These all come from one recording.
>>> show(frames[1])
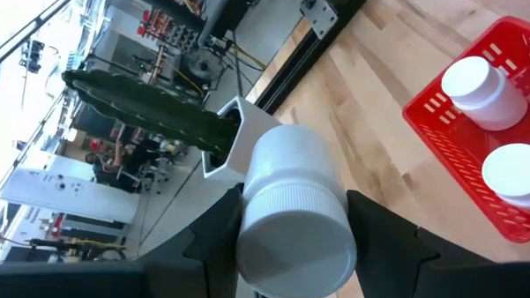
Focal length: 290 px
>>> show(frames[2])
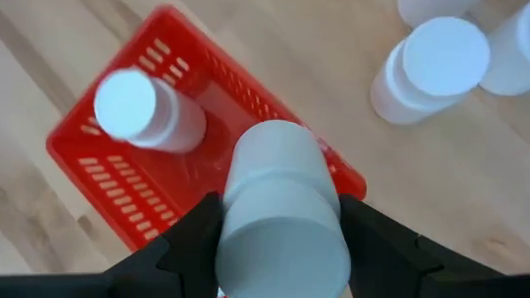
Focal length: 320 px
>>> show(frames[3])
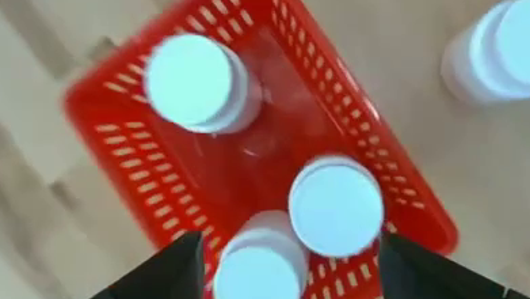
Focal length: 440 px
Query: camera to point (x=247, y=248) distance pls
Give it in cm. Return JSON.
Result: {"estimate_cm": 16.3}
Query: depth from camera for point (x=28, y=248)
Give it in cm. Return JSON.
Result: {"estimate_cm": 26.5}
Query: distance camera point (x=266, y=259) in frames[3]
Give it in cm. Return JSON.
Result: {"estimate_cm": 16.0}
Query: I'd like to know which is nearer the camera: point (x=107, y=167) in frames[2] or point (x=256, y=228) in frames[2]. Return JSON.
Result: {"estimate": "point (x=256, y=228) in frames[2]"}
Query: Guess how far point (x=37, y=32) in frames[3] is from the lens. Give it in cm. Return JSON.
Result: {"estimate_cm": 25.7}
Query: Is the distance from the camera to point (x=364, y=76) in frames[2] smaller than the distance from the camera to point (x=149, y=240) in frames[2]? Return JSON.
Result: {"estimate": false}
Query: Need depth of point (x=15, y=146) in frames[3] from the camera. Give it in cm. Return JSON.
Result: {"estimate_cm": 26.3}
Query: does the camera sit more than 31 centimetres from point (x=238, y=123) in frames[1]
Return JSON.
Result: {"estimate": true}
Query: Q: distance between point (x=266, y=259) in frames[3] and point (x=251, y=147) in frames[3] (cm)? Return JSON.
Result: {"estimate_cm": 9.3}
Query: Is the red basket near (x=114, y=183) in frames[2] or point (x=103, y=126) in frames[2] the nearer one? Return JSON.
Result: {"estimate": "point (x=103, y=126) in frames[2]"}
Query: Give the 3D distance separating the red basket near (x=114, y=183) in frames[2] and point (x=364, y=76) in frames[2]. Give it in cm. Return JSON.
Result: {"estimate_cm": 17.3}
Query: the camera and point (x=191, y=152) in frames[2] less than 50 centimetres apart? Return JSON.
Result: {"estimate": true}
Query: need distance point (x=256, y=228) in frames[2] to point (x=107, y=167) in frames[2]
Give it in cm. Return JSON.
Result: {"estimate_cm": 16.3}
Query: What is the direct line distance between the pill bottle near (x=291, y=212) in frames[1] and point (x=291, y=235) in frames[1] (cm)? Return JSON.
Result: {"estimate_cm": 0.7}
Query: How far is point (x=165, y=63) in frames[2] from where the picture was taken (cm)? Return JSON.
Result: {"estimate_cm": 20.0}
